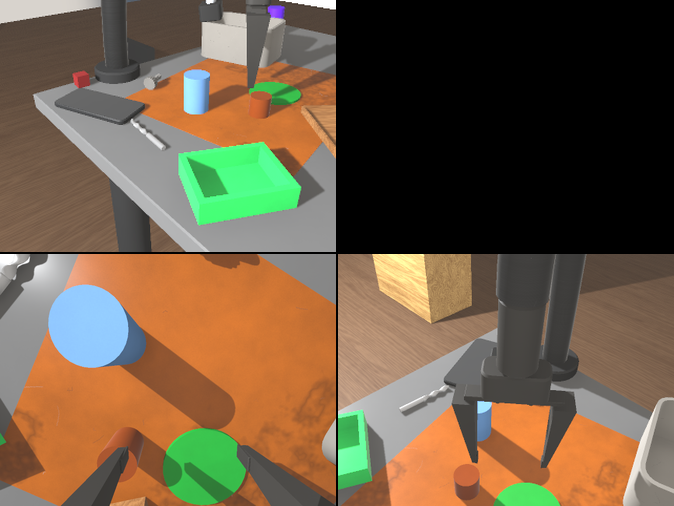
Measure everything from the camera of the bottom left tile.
For the cylinder near [124, 440] versus the coaster near [203, 467], the deeper object is the coaster.
For point [161, 481] versus point [247, 320], the deeper object is point [161, 481].
For point [178, 415] versus point [138, 456], the deeper object is point [178, 415].
For point [181, 256] versus point [86, 432], the deeper object is point [86, 432].
Taking depth into account, point [138, 456] and the coaster near [203, 467] are 7.2 cm apart.
Point [301, 292] is at a depth of 12.4 cm.
From point [161, 481] to the cylinder near [124, 440] it is 7.4 cm.
The straight-line distance between point [178, 415] and point [301, 292] is 15.9 cm.
